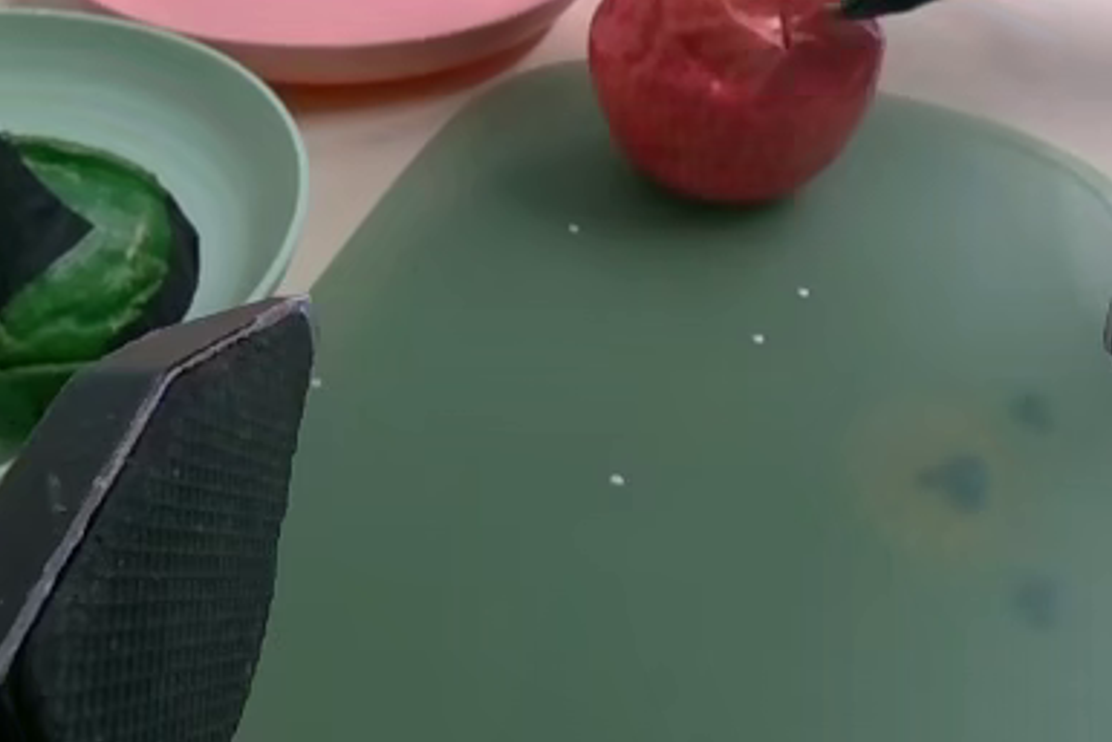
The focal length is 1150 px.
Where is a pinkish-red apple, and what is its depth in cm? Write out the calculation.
Location: (735, 82)
Endpoints: (590, 57), (882, 57)
Apparent size = 882 − 590 = 292 px
Real size ≈ 7.3 cm
Distance = focal length × real size / apparent size = 1150 × 7.3 / 292 = 28.8 cm
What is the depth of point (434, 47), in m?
0.341
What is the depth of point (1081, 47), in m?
0.410
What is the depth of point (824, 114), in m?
0.282
